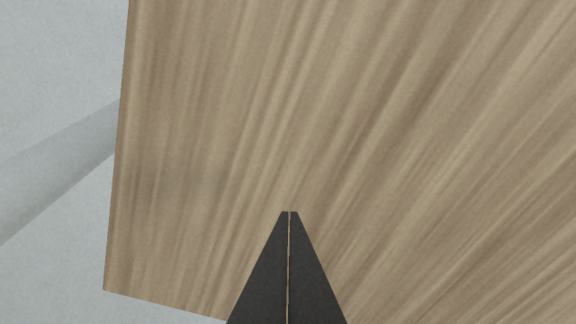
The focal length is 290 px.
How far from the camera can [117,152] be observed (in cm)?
13.1

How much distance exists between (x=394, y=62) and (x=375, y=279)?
121 millimetres

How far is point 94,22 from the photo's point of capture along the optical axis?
949mm

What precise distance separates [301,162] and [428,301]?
0.12 metres

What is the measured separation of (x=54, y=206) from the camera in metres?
1.33

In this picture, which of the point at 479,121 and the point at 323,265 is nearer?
the point at 479,121

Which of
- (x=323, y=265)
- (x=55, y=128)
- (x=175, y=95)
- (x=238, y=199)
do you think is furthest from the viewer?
(x=55, y=128)

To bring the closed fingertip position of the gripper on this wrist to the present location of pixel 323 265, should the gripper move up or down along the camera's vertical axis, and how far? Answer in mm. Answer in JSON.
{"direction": "down", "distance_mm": 36}

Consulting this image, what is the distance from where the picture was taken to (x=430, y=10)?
0.10 m

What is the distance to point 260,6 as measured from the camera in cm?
10.1

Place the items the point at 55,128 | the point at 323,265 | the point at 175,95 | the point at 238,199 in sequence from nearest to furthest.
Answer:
the point at 175,95
the point at 238,199
the point at 323,265
the point at 55,128

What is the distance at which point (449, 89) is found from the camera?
0.11 meters

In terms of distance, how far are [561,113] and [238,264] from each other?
6.52 inches

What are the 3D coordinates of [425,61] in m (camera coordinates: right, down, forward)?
(0.051, -0.038, 0.108)

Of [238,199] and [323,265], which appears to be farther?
[323,265]

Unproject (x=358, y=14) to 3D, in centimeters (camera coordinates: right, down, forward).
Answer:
(2.5, -5.2, 10.1)

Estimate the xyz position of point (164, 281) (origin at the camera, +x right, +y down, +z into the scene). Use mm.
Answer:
(-74, 72, 173)

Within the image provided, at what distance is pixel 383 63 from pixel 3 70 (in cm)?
143.6

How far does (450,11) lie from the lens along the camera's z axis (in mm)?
100

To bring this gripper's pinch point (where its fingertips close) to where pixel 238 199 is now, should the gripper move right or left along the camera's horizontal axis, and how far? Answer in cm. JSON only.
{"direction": "left", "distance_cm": 2.5}

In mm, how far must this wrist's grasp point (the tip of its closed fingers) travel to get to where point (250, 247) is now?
60

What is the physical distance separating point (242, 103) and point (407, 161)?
0.08m

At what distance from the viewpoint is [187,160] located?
13.2 centimetres

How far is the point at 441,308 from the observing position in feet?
0.58

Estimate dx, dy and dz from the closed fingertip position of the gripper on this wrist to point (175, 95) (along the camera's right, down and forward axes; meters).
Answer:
(-0.046, -0.049, 0.010)

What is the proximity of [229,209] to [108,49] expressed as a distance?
110.5 centimetres
